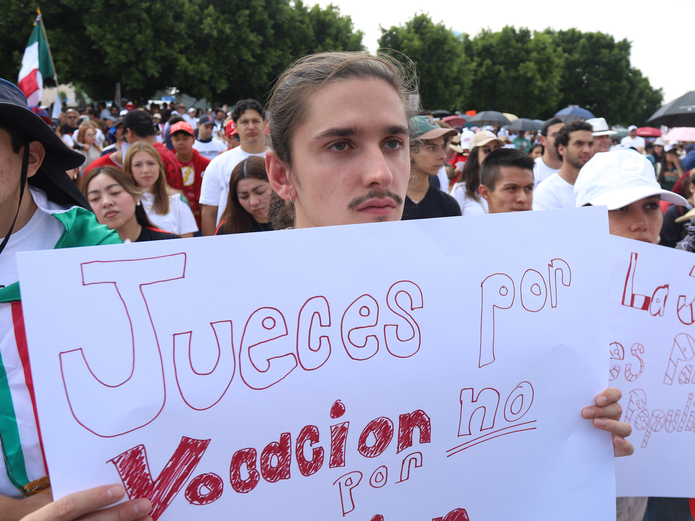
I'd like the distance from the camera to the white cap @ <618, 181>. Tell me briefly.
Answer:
Roughly 5.0 ft from the viewpoint.
